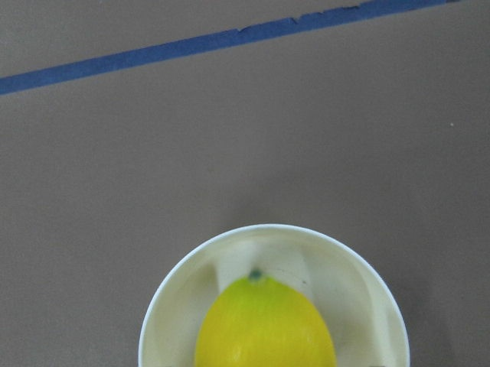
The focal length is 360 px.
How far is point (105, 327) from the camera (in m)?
0.208
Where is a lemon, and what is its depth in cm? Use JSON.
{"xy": [265, 326], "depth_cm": 15.7}
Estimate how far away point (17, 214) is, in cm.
21.0
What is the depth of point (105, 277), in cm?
20.8
